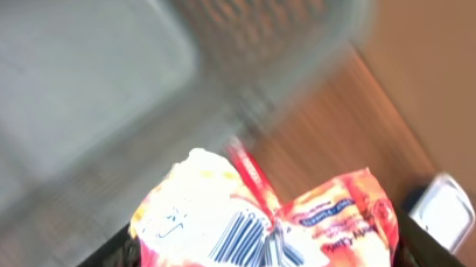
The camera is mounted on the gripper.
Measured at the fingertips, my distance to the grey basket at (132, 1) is 42.5 centimeters.
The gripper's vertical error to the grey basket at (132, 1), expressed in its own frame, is 4.2 centimeters down.
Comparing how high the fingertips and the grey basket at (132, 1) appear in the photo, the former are lower.
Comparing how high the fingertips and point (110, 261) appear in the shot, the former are higher.
